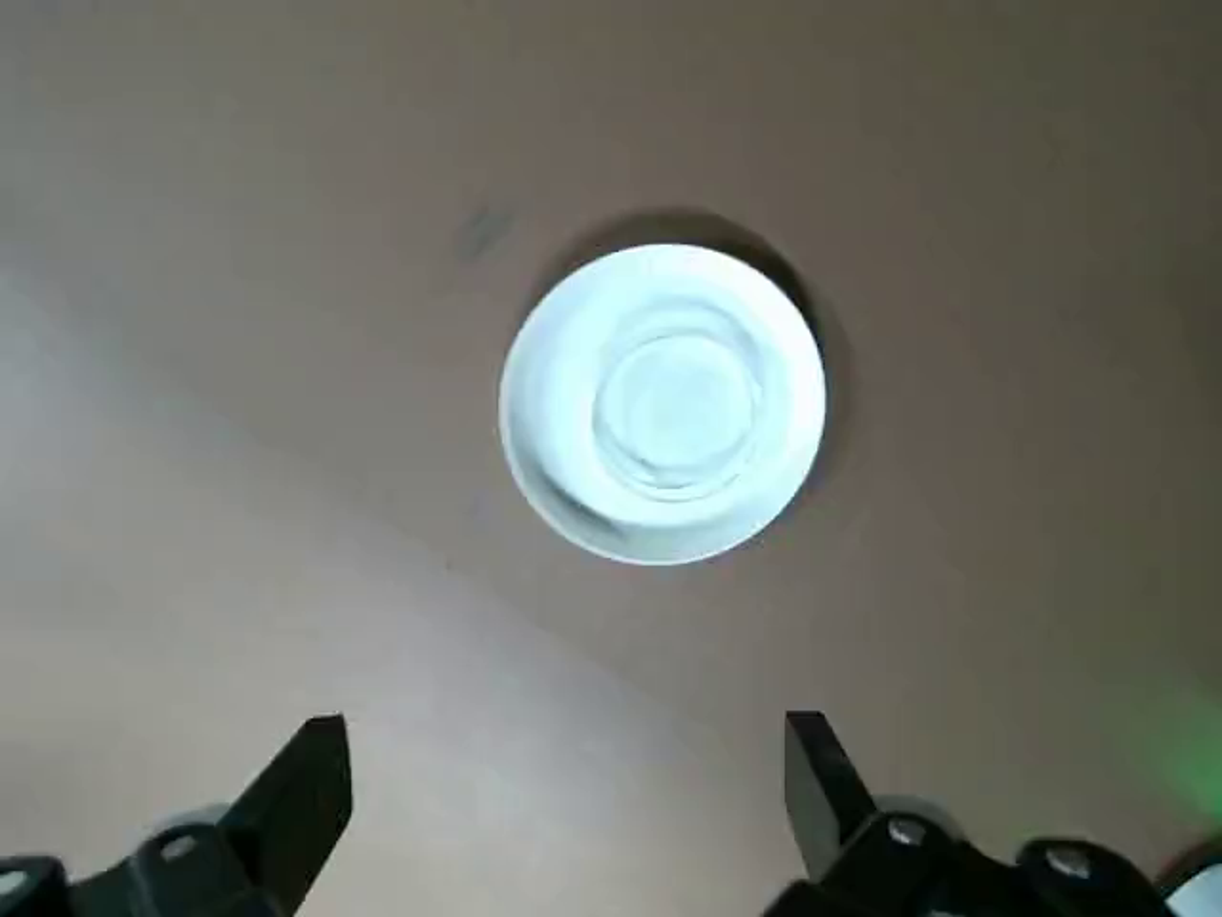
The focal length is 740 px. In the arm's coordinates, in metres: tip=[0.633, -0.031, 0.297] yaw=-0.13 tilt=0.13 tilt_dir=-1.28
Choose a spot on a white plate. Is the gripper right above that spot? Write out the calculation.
White plate: at (663, 392)
Where the gripper would land: (573, 441)
Gap right in the image ≈ 0.053 m
Gap up in the image ≈ 0.028 m
Image right, in the arm's axes = (cos(yaw), sin(yaw)) = (cos(-0.13), sin(-0.13)) = (0.992, -0.130)
Image up, in the arm's axes = (-sin(yaw), cos(yaw)) = (0.130, 0.992)
Move = gap right · image right + gap up · image up = 0.053 · (0.992, -0.130) + 0.028 · (0.130, 0.992) = (0.056, 0.021) m
Target = tip + move = (0.633, -0.031) + (0.056, 0.021) = (0.689, -0.010) m
Length of the move = √(0.056² + 0.021²) = 0.060 m
Lined up (within 0.02 m)? 0.060 ≥ 0.02, so no
